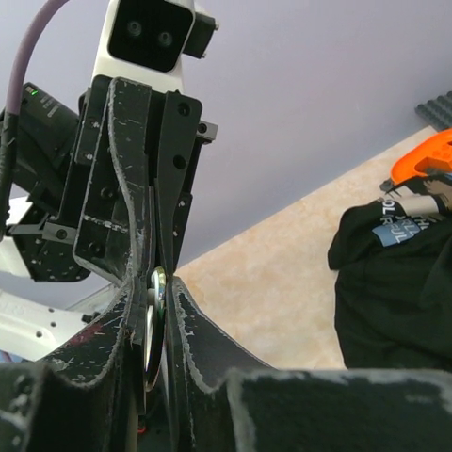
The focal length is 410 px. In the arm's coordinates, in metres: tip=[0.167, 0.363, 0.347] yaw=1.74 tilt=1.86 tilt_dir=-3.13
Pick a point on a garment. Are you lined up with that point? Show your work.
Garment: at (447, 251)
Going straight down, the gripper lands at: (156, 284)
Offset right in the picture ≈ 0.189 m
Offset up in the picture ≈ 0.211 m
Picture right, in the arm's axes = (cos(yaw), sin(yaw)) = (cos(1.74), sin(1.74)) = (-0.168, 0.986)
Picture up, in the arm's axes = (-sin(yaw), cos(yaw)) = (-0.986, -0.168)
Move = offset right × picture right + offset up × picture up = 0.189 × (-0.168, 0.986) + 0.211 × (-0.986, -0.168) = (-0.240, 0.151) m
New position = tip + move = (0.167, 0.363) + (-0.240, 0.151) = (-0.073, 0.514) m
Length of the move = √((-0.240)² + 0.151²) = 0.284 m
Lined up (within 0.02 m)? 0.284 ≥ 0.02, so no
